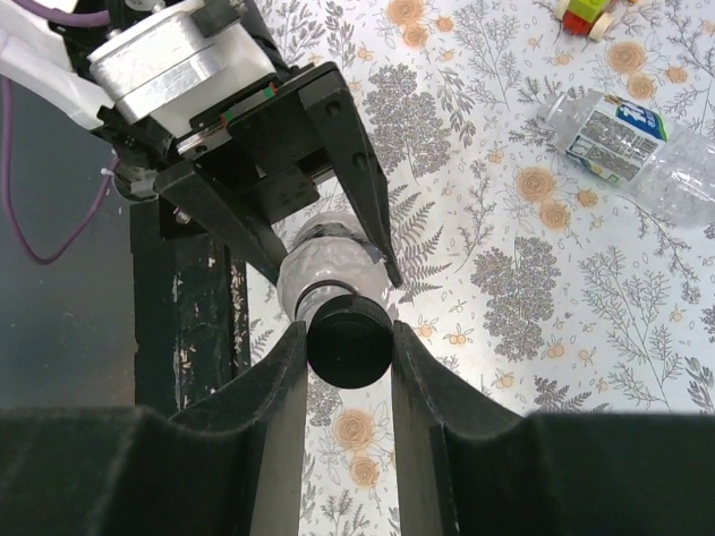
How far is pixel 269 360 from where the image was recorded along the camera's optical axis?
10.6 cm

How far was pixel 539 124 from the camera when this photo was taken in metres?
0.499

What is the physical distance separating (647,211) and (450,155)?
213 mm

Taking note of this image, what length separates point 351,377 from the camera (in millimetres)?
147

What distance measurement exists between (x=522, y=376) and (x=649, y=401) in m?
0.118

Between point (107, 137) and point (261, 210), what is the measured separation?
0.266 metres

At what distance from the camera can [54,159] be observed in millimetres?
605

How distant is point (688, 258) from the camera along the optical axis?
1.450 feet

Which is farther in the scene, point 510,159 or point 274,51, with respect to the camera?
point 510,159

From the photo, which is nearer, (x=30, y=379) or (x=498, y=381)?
(x=498, y=381)

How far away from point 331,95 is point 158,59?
74 mm

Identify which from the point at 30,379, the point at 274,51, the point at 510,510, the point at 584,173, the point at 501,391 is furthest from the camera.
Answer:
the point at 30,379

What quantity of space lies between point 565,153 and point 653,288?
0.528 feet

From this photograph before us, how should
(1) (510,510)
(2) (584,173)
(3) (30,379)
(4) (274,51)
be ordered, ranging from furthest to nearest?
(3) (30,379) → (2) (584,173) → (4) (274,51) → (1) (510,510)

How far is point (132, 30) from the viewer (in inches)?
6.14

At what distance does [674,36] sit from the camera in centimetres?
49.6

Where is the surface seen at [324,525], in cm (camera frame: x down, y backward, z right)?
(26.0, -44.4, -3.3)

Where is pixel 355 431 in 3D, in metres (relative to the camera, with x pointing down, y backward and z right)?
(0.169, -0.459, -0.002)

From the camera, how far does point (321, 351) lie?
5.68 inches

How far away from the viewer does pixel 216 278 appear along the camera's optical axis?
1.738ft

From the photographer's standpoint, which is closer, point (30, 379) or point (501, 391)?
point (501, 391)

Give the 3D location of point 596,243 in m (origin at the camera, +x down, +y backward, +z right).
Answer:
(-0.026, -0.460, 0.249)

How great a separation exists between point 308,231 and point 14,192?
0.575 meters
